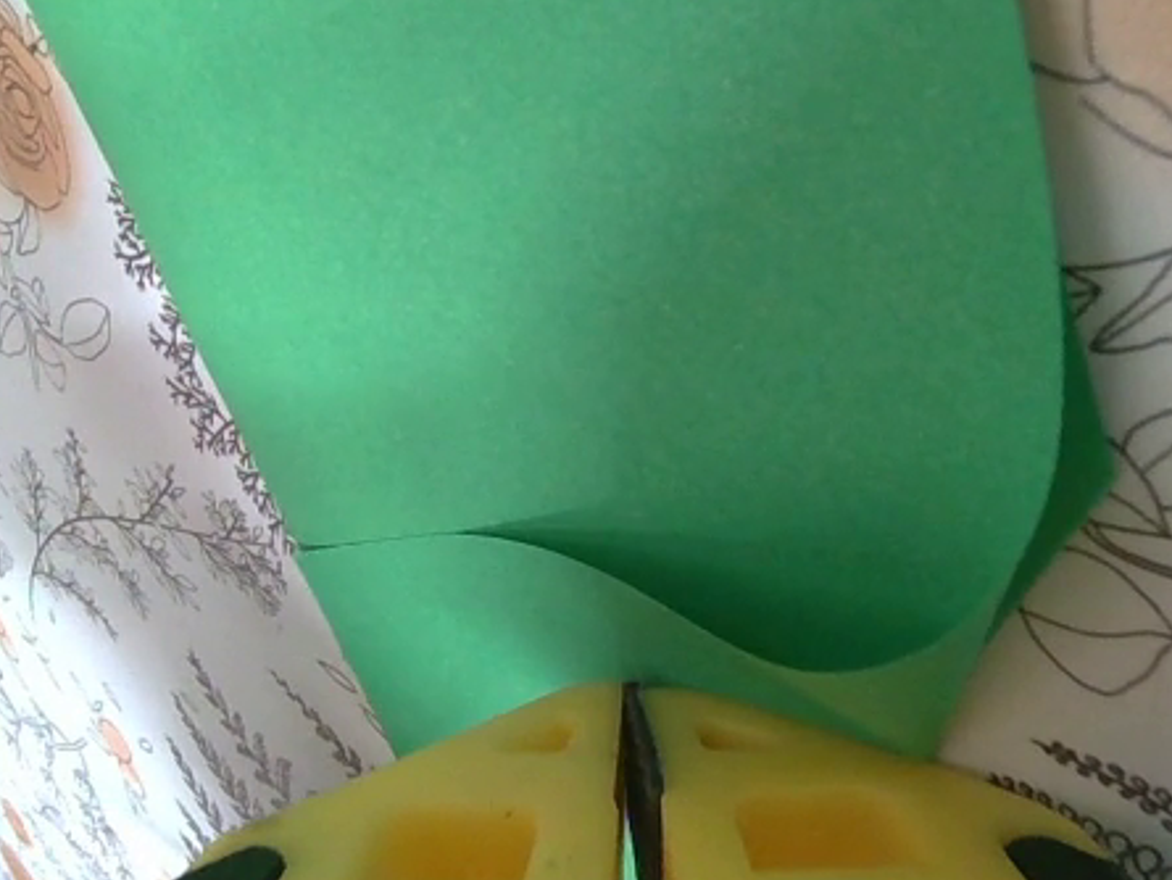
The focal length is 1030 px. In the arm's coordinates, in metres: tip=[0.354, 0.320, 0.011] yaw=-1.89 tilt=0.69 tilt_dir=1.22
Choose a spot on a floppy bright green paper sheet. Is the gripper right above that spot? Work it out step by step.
Floppy bright green paper sheet: pixel (546, 64)
Going straight down, the gripper lands at: (648, 722)
Error right in the picture ~ -0.008 m
Error up in the picture ~ 0.059 m
Picture right, in the arm's axes = (cos(yaw), sin(yaw)) = (cos(-1.89), sin(-1.89)) = (-0.314, -0.949)
Picture up, in the arm's axes = (-sin(yaw), cos(yaw)) = (0.949, -0.314)
Move = error right * picture right + error up * picture up = -0.008 * (-0.314, -0.949) + 0.059 * (0.949, -0.314) = (0.059, -0.011) m
Goal = tip + move = (0.354, 0.320) + (0.059, -0.011) = (0.413, 0.309) m
Length of the move = sqrt(0.059**2 + (-0.011)**2) = 0.060 m
Lined up (within 0.02 m)? 0.060 >= 0.02, so no
